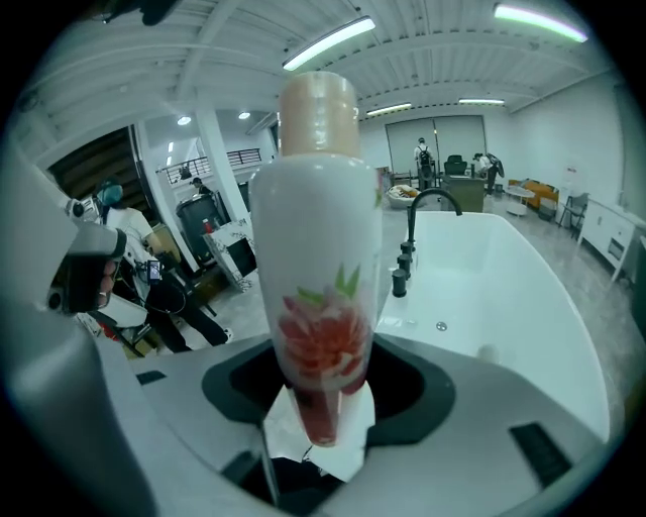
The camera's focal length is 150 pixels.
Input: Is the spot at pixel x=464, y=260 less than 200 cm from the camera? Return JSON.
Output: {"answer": true}
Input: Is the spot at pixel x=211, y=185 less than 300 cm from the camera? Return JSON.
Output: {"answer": false}
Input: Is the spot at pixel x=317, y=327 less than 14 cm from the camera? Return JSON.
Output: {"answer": true}
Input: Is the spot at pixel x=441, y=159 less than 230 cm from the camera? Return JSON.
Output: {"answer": false}
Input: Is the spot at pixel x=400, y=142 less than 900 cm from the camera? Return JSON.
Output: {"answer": true}
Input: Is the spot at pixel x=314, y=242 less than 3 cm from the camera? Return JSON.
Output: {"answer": false}
